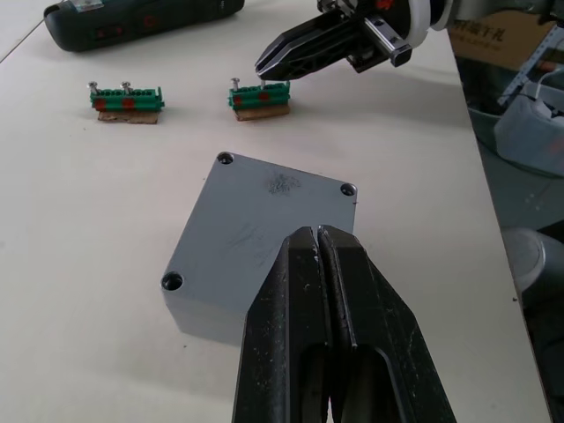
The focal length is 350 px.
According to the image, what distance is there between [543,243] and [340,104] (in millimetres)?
252

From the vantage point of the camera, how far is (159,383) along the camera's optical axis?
161 mm

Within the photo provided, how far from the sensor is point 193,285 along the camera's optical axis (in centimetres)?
13.3

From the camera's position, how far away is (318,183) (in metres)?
0.17

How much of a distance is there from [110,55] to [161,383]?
264 mm

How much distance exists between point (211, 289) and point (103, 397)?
80 mm

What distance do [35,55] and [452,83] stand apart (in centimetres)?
37.0

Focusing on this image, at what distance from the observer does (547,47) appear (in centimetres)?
116.8

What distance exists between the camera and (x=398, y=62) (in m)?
0.22

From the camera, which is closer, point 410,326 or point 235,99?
point 410,326

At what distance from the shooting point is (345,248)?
0.250 feet

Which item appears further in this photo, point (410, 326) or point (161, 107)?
point (161, 107)

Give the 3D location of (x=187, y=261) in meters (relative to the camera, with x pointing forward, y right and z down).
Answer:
(0.139, -0.039, 0.020)

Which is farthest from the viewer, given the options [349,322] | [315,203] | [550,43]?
[550,43]

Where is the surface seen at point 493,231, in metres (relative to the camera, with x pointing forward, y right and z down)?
(0.240, 0.146, 0.014)

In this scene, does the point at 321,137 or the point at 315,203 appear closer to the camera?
the point at 315,203

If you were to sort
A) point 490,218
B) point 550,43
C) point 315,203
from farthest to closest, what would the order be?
point 550,43, point 490,218, point 315,203

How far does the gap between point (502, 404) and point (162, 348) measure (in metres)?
0.17

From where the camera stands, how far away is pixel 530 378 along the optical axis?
0.18 m

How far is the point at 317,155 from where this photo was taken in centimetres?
25.5

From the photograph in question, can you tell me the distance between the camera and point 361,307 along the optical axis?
0.06 m

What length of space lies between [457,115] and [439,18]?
93 mm

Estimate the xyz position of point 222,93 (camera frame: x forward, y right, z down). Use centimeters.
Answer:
(28.0, -4.9, -9.4)
